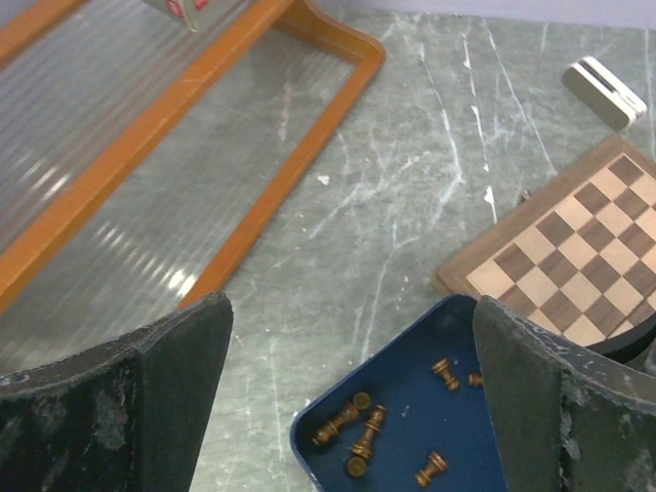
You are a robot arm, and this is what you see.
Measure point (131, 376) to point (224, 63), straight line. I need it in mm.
about 280 mm
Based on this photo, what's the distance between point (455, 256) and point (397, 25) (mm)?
about 341 mm
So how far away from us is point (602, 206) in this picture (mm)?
about 433 mm
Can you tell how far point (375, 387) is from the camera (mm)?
about 378 mm
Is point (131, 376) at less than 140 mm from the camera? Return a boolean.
true
